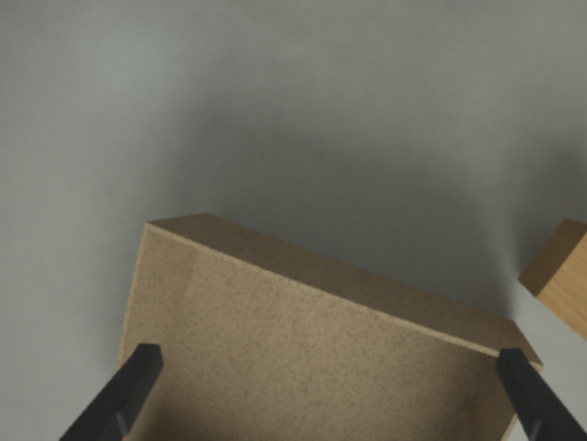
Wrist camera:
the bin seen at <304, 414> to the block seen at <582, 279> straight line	175 millimetres
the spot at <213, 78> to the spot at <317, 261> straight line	124 millimetres
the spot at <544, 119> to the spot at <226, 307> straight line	209 millimetres
